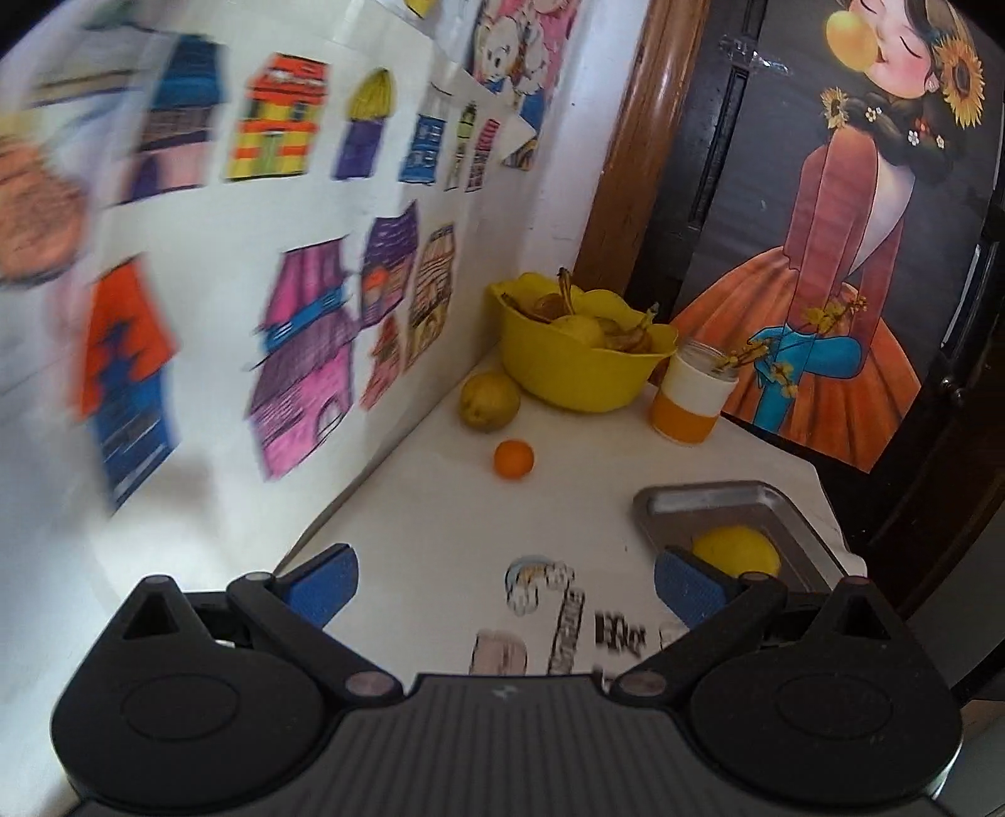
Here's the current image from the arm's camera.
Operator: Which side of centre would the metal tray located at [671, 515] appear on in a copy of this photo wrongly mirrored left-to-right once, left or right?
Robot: left
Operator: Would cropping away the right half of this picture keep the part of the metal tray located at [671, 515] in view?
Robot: no
